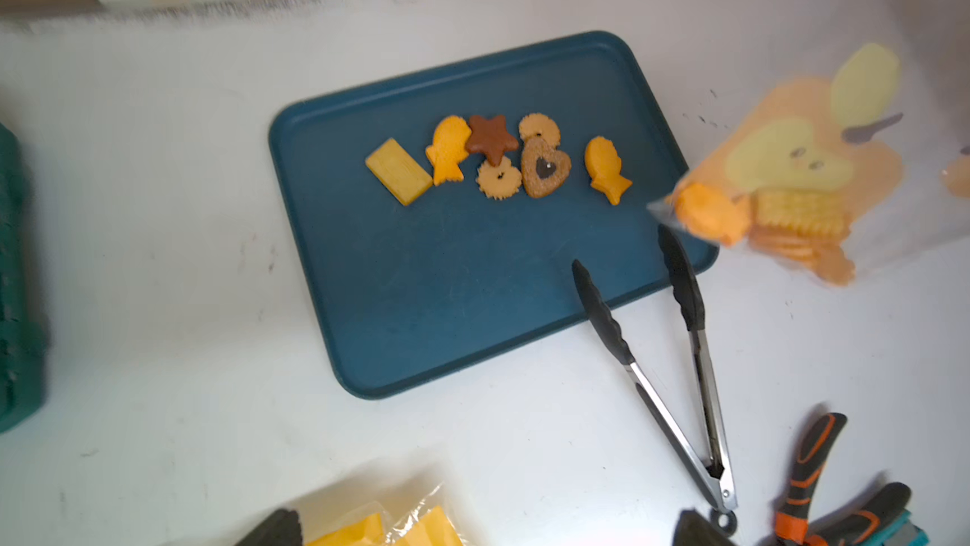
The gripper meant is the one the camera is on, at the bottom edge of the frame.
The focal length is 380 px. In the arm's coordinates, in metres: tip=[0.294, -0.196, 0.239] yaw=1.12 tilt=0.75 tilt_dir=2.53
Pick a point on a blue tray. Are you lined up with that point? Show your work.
Blue tray: at (442, 283)
Going straight down, the gripper lands at: (446, 457)
Offset right in the picture ≈ -0.008 m
Offset up in the picture ≈ 0.138 m
Picture right, in the arm's axes = (cos(yaw), sin(yaw)) = (cos(1.12), sin(1.12)) = (0.436, 0.900)
Picture up, in the arm's axes = (-sin(yaw), cos(yaw)) = (-0.900, 0.436)
Move = offset right × picture right + offset up × picture up = -0.008 × (0.436, 0.900) + 0.138 × (-0.900, 0.436) = (-0.128, 0.053) m
Goal = tip + move = (0.294, -0.196) + (-0.128, 0.053) = (0.166, -0.143) m
Length of the move = √((-0.128)² + 0.053²) = 0.139 m
Lined up (within 0.02 m)? 0.139 ≥ 0.02, so no
